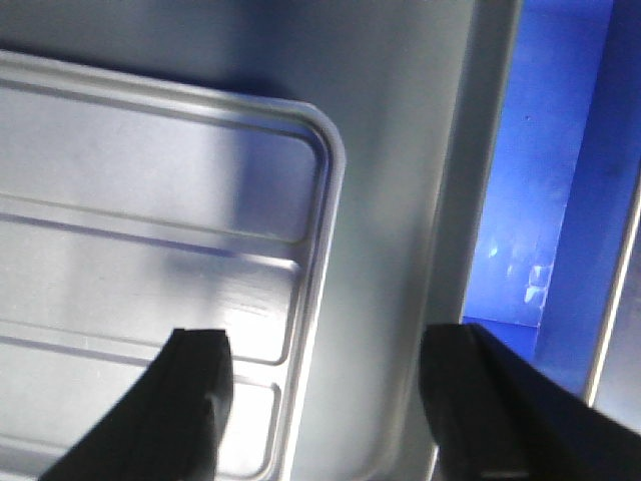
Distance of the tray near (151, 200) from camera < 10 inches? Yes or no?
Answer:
yes
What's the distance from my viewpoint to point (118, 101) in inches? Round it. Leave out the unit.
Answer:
6
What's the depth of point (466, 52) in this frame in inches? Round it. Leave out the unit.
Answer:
7
